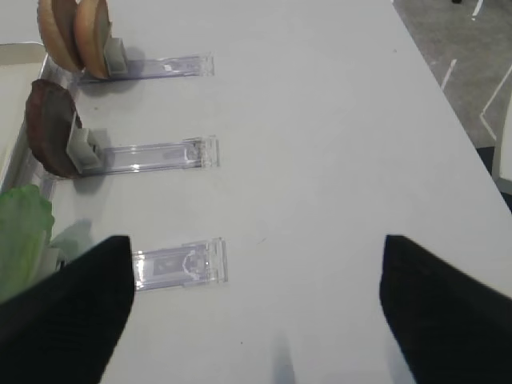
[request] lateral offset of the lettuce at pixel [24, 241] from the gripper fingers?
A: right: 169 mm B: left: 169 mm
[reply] B: left: 169 mm
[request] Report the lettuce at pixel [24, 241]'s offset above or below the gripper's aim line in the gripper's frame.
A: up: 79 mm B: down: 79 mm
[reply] B: down: 79 mm
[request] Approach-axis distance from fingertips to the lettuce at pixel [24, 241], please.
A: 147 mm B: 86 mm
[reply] A: 147 mm
